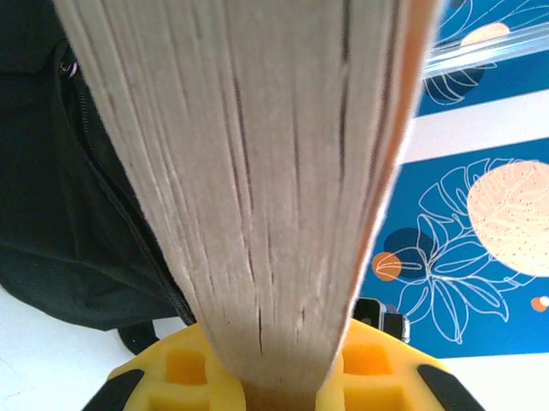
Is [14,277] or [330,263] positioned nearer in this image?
[330,263]

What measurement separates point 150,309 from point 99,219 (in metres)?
0.093

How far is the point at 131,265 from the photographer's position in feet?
0.782

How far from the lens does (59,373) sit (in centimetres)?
24.0

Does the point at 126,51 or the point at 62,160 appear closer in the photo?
the point at 126,51

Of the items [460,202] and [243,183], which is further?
[460,202]

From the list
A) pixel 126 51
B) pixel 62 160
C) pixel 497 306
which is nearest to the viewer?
pixel 126 51

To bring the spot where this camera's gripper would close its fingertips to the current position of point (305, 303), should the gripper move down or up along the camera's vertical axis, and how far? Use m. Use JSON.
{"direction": "up", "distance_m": 0.018}

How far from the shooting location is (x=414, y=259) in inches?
28.21

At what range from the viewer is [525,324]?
2.055 ft

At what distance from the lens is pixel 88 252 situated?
0.752 ft

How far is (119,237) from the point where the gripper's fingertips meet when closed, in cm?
17.4

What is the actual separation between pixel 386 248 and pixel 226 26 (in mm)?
755

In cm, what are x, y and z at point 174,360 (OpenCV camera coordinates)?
(-2.0, 3.2, 6.7)

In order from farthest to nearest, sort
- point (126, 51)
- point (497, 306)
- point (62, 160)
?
point (497, 306) > point (62, 160) > point (126, 51)

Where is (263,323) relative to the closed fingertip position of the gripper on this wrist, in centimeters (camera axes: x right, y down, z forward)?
(-0.4, -1.4, -3.5)

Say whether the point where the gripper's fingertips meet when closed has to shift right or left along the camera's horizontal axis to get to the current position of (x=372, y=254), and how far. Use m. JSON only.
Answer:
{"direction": "right", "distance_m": 0.214}

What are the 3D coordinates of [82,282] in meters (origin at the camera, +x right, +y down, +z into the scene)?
(-0.144, 0.059, 0.250)

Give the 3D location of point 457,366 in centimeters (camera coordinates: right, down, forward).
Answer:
(34.8, 31.1, 63.7)

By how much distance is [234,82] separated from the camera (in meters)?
0.043

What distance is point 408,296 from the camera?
697 millimetres

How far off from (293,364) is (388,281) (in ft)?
2.334

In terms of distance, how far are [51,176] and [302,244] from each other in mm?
224

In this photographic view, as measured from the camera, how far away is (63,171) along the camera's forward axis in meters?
0.217

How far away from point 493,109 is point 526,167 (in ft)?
0.499

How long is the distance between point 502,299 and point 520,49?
0.563 metres

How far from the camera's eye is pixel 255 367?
61 mm
